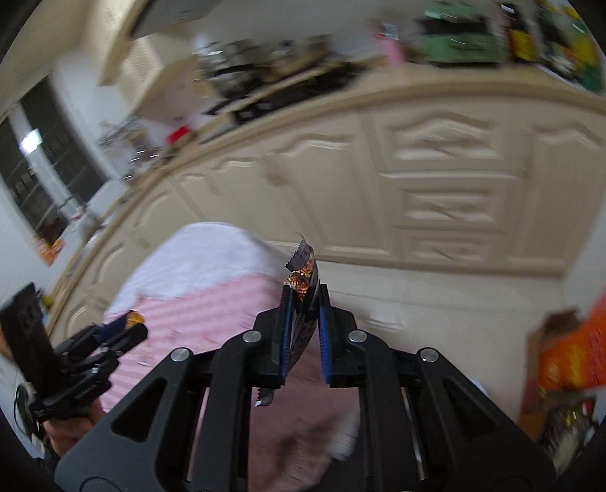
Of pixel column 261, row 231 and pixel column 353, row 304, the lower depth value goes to pixel column 353, row 304.
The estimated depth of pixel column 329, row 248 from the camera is 110.7cm.
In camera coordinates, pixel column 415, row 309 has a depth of 85.5cm.
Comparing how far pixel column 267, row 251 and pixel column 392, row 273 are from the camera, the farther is pixel column 392, row 273.
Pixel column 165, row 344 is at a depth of 28.9cm.
